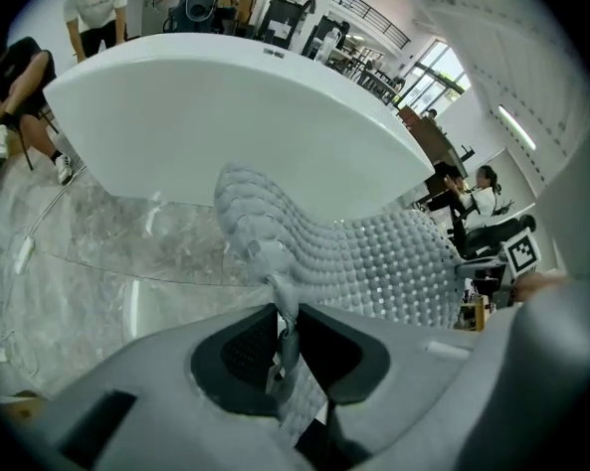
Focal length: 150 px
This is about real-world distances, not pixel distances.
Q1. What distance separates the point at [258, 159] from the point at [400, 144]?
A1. Somewhere around 458mm.

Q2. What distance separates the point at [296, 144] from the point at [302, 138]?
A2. Somewhere around 26mm.

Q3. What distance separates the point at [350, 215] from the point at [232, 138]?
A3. Somewhere around 702mm.

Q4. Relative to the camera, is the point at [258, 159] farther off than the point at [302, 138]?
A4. Yes

